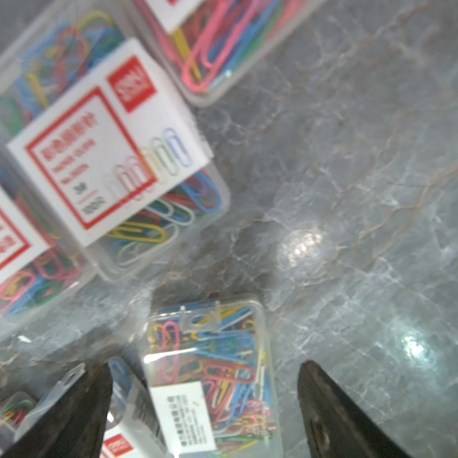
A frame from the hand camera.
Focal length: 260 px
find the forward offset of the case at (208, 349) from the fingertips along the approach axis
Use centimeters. 0.8
